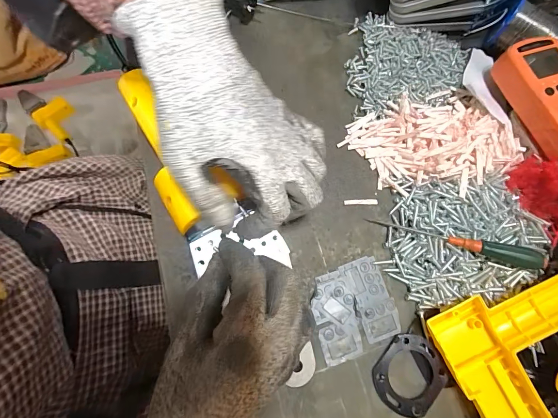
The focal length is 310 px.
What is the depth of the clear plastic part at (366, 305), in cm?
27.5
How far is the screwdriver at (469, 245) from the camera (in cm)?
27.9
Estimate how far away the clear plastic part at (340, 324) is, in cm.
26.6
